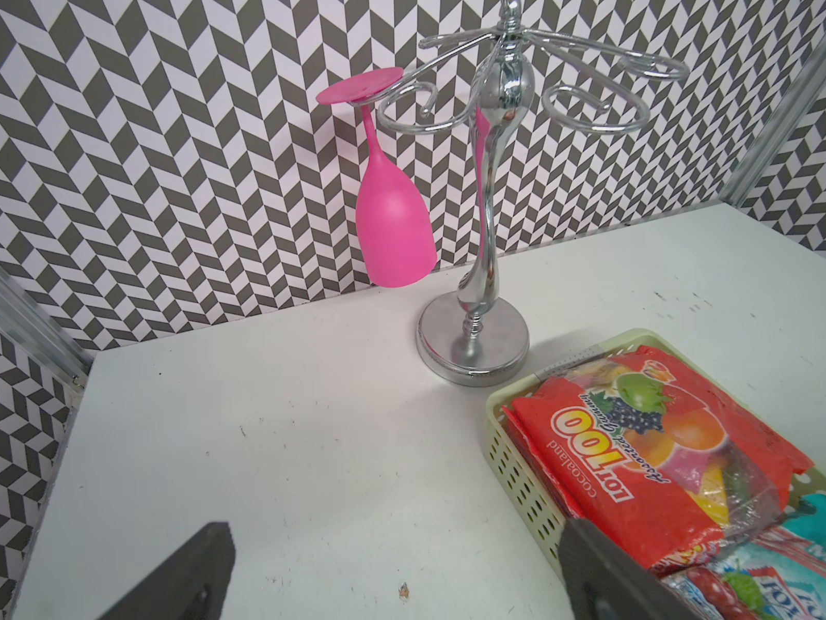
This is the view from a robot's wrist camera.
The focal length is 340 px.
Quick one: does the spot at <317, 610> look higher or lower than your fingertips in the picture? Lower.
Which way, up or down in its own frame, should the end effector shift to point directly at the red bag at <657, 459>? down
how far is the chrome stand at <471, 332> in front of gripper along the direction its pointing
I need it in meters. 0.335
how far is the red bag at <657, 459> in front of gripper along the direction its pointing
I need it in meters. 0.122
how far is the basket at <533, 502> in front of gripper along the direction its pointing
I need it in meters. 0.141
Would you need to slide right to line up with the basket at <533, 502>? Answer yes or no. Yes.
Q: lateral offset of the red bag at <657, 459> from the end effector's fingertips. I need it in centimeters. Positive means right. 19.9
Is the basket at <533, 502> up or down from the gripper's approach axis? down
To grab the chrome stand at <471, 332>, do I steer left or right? right
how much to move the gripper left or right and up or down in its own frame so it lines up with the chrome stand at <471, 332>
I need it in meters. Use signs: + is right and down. [0.118, 0.113]
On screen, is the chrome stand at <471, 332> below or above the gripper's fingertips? Above.
